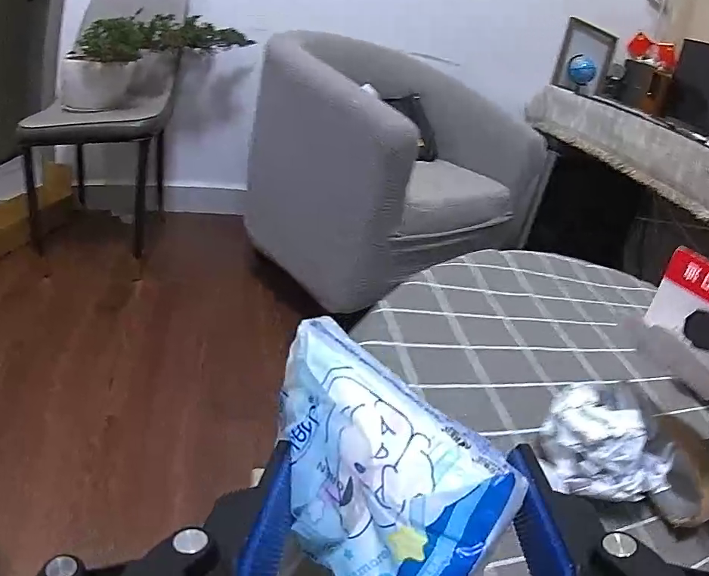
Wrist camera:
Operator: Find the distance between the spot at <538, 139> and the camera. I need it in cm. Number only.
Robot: 121
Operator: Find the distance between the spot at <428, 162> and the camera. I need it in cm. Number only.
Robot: 131
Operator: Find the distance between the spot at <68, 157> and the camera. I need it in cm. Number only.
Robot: 138
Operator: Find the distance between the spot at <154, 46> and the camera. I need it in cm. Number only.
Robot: 106
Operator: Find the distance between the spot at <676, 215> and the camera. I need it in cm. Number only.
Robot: 139
